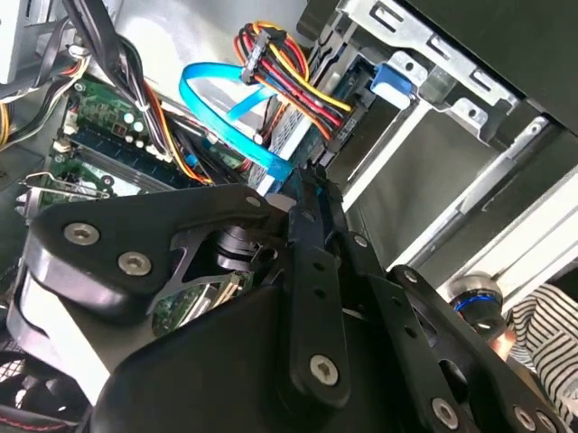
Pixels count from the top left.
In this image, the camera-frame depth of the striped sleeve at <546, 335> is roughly 0.671 m.
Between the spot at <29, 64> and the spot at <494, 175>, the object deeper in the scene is the spot at <29, 64>.
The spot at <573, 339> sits 0.635 m from the camera.
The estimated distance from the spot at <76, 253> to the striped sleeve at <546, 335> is 0.835 m.
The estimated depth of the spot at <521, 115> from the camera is 0.143 m.
